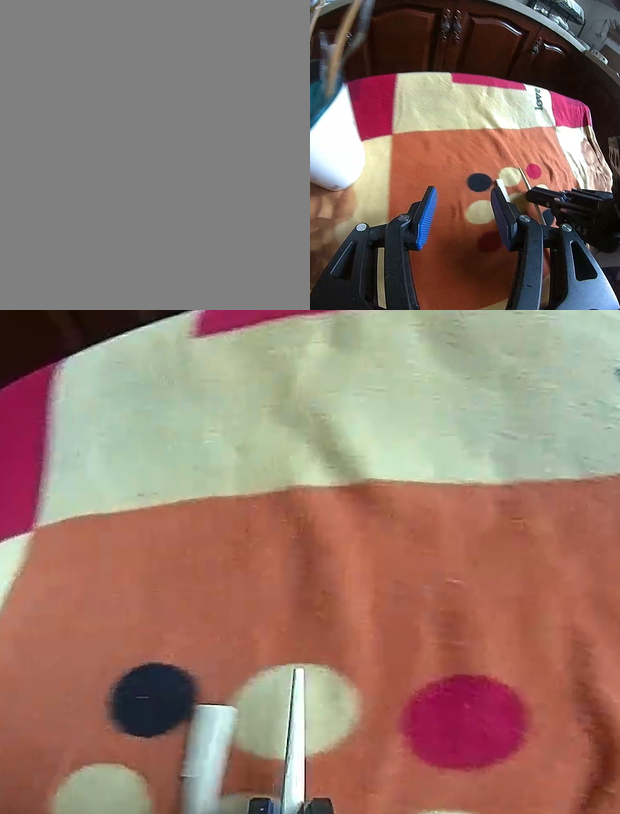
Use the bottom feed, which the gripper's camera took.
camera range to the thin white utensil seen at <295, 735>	13 cm.
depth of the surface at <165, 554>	20 cm.
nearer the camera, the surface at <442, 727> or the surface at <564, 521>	The surface at <442, 727>.
